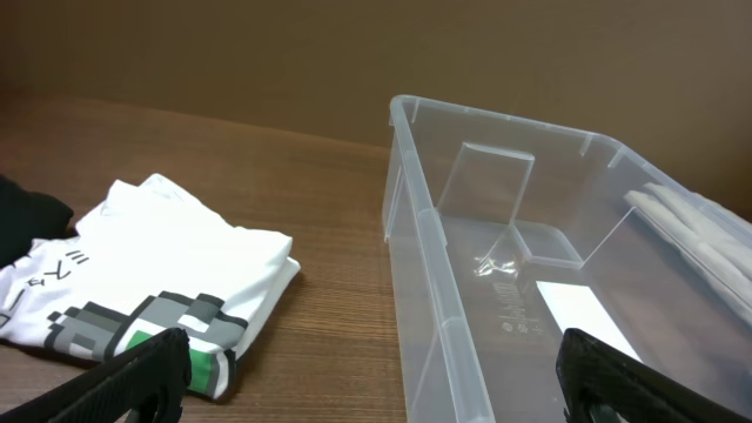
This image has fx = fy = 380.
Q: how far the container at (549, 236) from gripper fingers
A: 44.6 centimetres
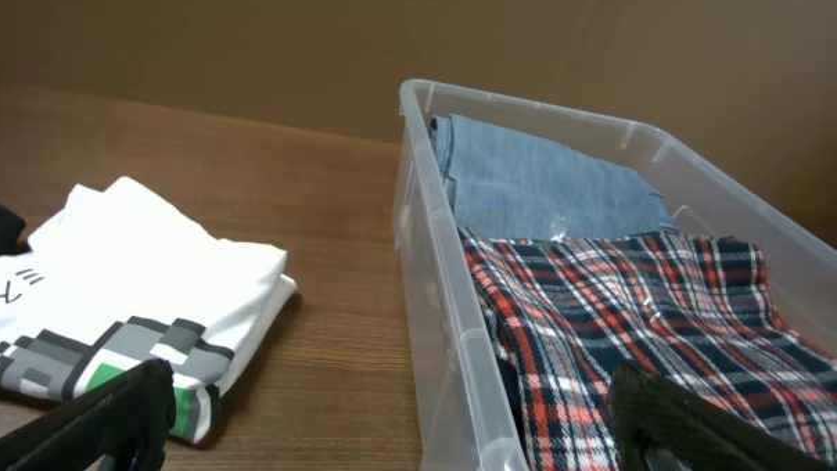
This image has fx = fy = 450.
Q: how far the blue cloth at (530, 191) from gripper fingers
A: 30.8 centimetres
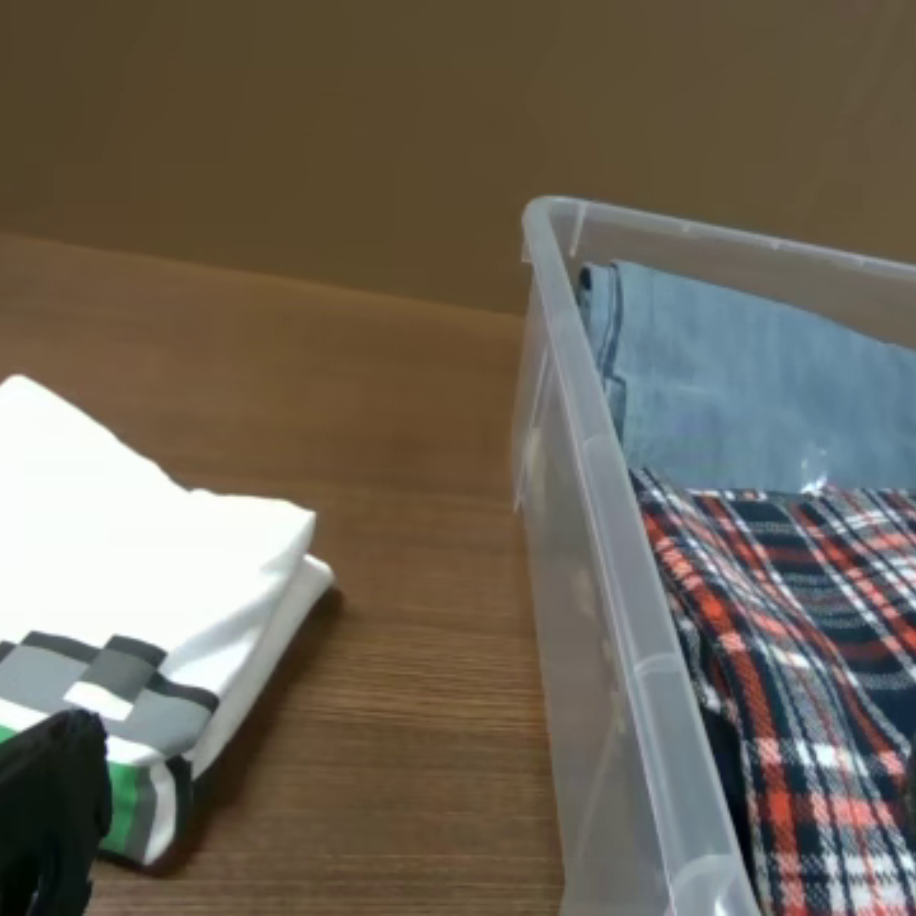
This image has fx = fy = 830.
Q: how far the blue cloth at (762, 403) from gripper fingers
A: 30.7 centimetres
